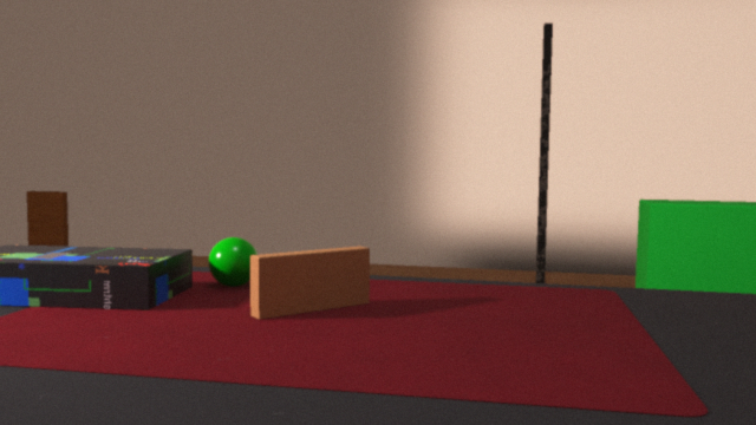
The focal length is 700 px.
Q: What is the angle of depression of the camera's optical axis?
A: 5°
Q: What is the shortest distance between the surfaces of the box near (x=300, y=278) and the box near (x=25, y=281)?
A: 10 cm
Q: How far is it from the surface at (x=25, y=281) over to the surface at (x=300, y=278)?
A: 27 cm
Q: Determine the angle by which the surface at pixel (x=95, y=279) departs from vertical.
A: 0°
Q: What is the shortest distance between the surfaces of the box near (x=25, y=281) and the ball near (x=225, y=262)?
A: 2 cm
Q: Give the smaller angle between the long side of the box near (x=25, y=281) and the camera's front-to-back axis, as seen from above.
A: 85°
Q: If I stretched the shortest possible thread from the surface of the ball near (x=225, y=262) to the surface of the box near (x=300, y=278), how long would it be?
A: 12 cm
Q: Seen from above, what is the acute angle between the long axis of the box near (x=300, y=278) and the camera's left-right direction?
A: 36°
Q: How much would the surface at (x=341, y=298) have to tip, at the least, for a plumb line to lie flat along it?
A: 0°
